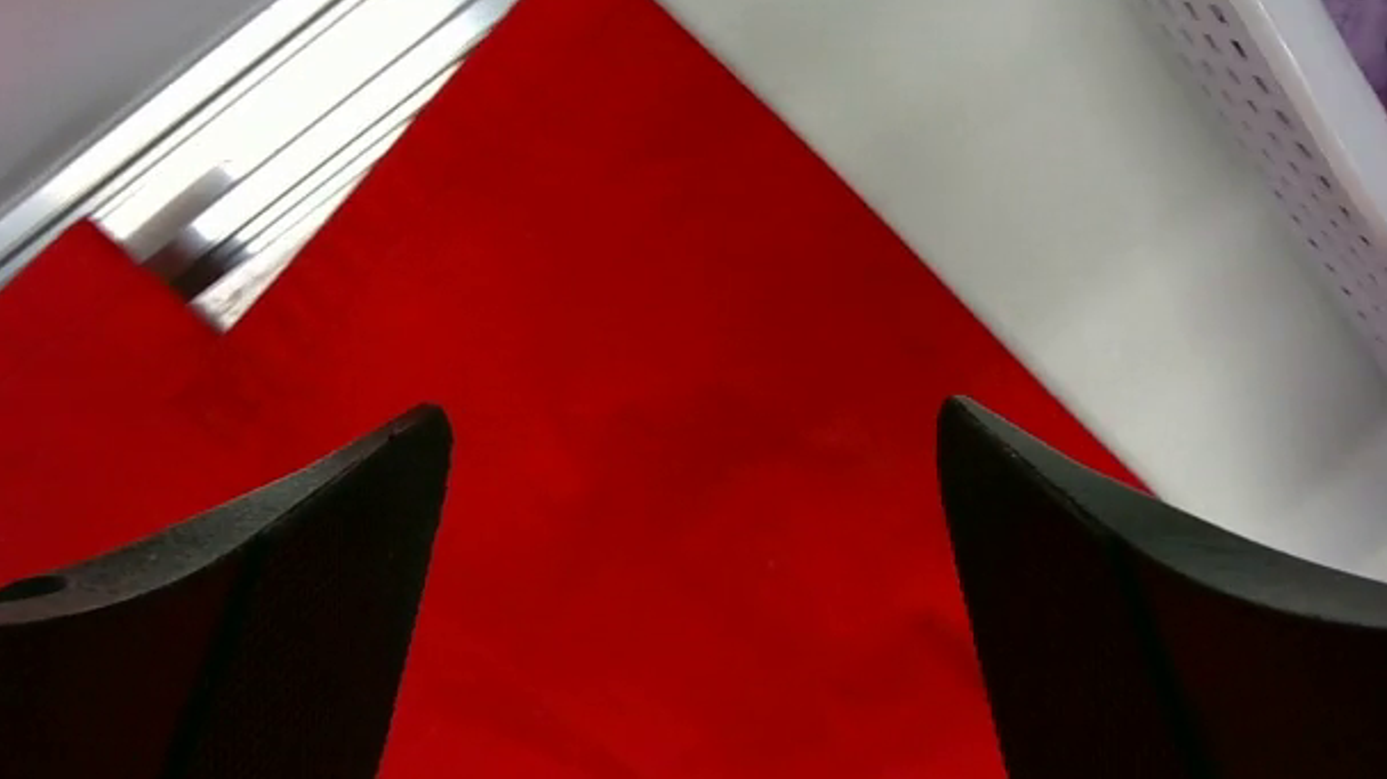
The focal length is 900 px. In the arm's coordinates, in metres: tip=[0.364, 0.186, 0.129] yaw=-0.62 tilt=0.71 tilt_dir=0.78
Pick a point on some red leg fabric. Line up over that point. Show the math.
Red leg fabric: pixel (636, 259)
Going straight down, the gripper lands at: (631, 300)
Offset right in the image ≈ 0.001 m
Offset up in the image ≈ 0.012 m
Image right, in the arm's axes = (cos(yaw), sin(yaw)) = (cos(-0.62), sin(-0.62)) = (0.814, -0.581)
Image up, in the arm's axes = (-sin(yaw), cos(yaw)) = (0.581, 0.814)
Move = offset right × image right + offset up × image up = 0.001 × (0.814, -0.581) + 0.012 × (0.581, 0.814) = (0.008, 0.009) m
Target = tip + move = (0.364, 0.186) + (0.008, 0.009) = (0.372, 0.195) m
Length of the move = √(0.008² + 0.009²) = 0.012 m
Lined up before moving (within 0.02 m)? 0.012 < 0.02, so yes
